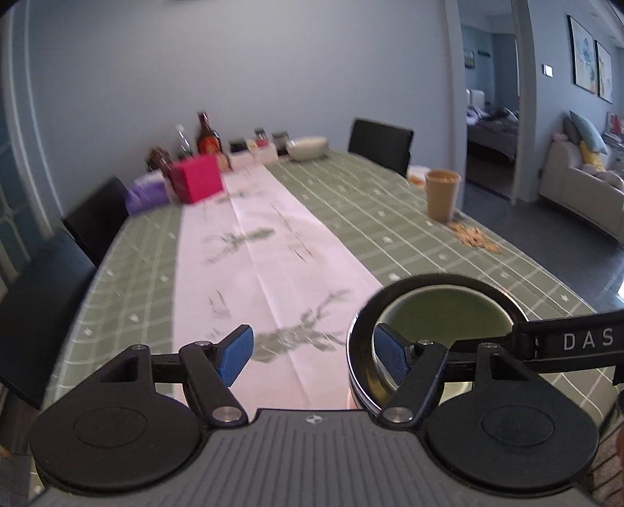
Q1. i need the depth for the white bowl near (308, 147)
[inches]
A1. Roughly 36.8 in.

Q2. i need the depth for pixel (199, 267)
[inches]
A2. Roughly 19.5 in.

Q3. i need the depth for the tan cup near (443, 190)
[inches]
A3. Roughly 19.4 in.

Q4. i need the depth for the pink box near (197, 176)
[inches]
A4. Roughly 30.1 in.

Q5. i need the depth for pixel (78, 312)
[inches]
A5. Roughly 16.1 in.

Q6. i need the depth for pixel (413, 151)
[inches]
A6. Roughly 54.9 in.

